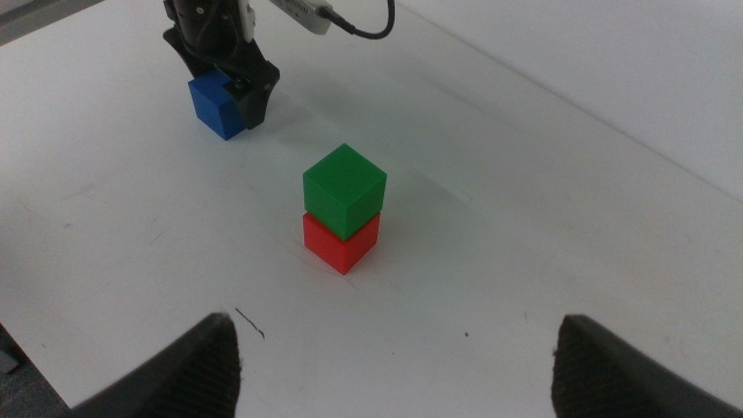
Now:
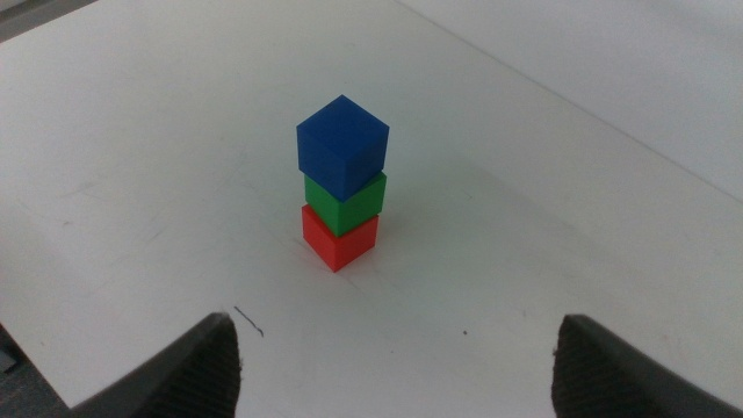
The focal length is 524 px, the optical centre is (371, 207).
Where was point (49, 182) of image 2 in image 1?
[50, 184]
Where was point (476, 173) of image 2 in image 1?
[477, 174]
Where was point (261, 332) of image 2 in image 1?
[262, 333]
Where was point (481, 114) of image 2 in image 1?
[481, 115]
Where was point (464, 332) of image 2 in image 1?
[465, 333]
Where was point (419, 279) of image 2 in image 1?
[420, 280]
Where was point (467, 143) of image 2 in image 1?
[468, 144]
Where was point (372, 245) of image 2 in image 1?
[373, 245]
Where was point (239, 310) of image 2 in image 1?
[240, 311]
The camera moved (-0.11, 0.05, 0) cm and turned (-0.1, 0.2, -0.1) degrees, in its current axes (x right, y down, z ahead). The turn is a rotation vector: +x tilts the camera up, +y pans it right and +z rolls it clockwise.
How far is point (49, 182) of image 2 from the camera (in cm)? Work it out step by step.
Same point in image 1: (50, 184)
Lens distortion: small
Without the rotation = (50, 184) rotated by (0.1, -0.2, 0.1) degrees = (47, 182)
Parallax in x = 47 − 49 = -2 px, too small to triangulate
Depth ≈ 52.5 cm
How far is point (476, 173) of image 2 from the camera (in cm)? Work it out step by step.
Same point in image 1: (477, 174)
Lens distortion: small
Without the rotation = (477, 174) rotated by (0.1, -0.2, 0.1) degrees = (475, 173)
Parallax in x = 475 − 476 = -1 px, too small to triangulate
Depth ≈ 56.9 cm
